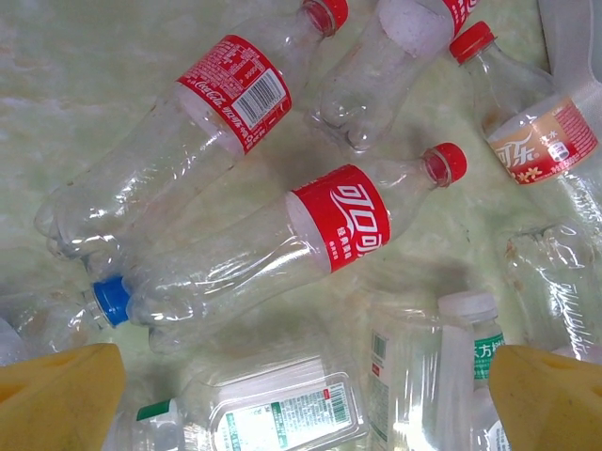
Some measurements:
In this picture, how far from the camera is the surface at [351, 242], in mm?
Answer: Looks like 227 mm.
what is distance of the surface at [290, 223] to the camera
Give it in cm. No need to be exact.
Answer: Around 23 cm.
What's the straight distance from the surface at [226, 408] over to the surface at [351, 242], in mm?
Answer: Roughly 120 mm in a straight line.
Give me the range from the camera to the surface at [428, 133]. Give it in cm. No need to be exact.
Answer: 31 cm.
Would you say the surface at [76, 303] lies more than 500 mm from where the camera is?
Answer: no
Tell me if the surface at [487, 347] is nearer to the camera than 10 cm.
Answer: no
